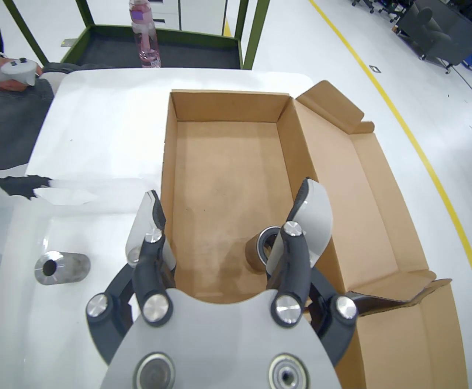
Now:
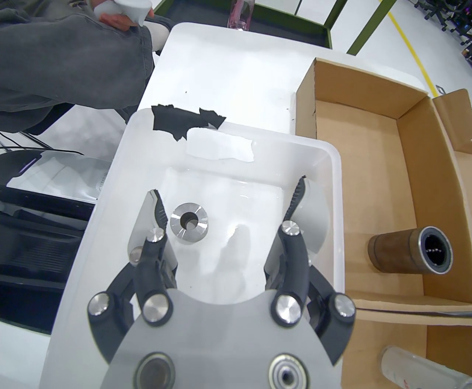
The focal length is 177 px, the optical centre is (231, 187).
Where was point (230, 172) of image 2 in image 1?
[106, 210]
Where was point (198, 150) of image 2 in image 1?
[58, 200]
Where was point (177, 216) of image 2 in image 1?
[40, 264]
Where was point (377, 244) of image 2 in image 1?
[247, 248]
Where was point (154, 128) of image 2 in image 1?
[9, 194]
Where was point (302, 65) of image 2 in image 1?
hidden
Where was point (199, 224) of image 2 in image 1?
[57, 268]
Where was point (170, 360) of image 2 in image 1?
on the gripper
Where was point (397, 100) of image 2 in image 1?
[265, 107]
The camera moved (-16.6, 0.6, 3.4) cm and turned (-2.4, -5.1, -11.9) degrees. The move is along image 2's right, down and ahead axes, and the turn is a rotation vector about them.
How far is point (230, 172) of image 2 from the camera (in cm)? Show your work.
Match in image 1: (106, 210)
Lens distortion: small
Corrected for the turn = (106, 210) rotated by (2.4, 5.1, 11.9) degrees = (127, 178)
Parallax in x = 127 - 230 = -103 px
Pixels from centre = 127 - 231 = -104 px
Depth = (focal length * move right - pixels from centre * move ahead) / parallax = (177 * (-16.6) - (-104) * 3.4) / (-103) = (-2938.2 - (-353.6)) / (-103) = -2584.6 / (-103) = 25.1 cm
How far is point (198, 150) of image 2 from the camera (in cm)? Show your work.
Match in image 1: (58, 200)
Lens distortion: too large to triangulate
Depth ~ 20.5 cm
